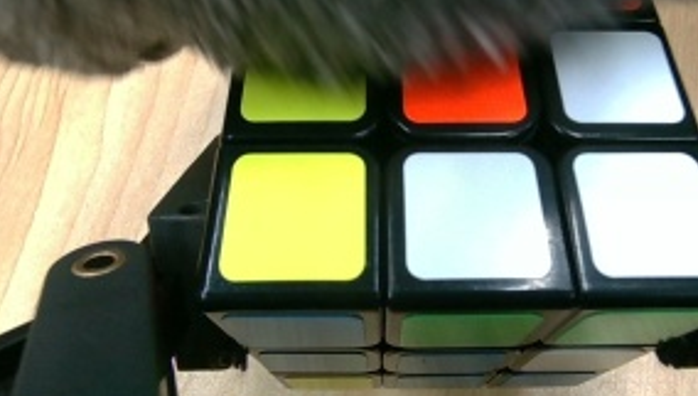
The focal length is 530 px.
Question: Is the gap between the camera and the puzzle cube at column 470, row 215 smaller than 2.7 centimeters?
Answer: no

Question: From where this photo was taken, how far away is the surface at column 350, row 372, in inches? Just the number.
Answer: 4.1

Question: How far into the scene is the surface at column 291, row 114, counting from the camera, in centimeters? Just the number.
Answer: 7.5

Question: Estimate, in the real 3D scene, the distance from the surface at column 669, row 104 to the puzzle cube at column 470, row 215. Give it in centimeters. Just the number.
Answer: 3.4

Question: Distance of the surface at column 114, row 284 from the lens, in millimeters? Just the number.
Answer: 71

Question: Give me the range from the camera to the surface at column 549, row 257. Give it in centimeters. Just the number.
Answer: 6.3

